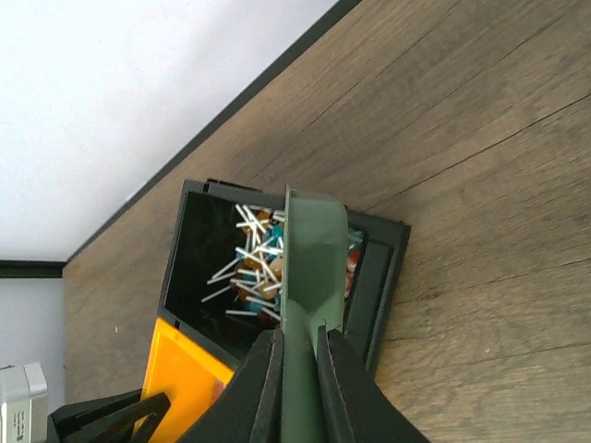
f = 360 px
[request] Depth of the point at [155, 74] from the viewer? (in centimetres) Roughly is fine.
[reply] 37
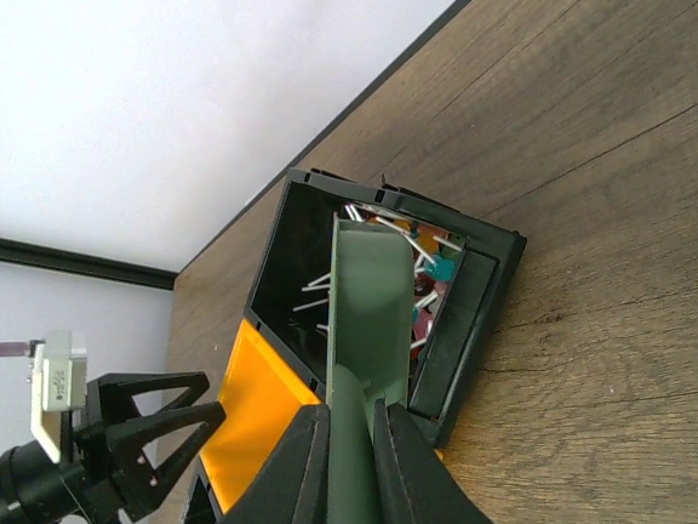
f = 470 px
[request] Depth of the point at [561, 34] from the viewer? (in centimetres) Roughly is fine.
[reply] 28
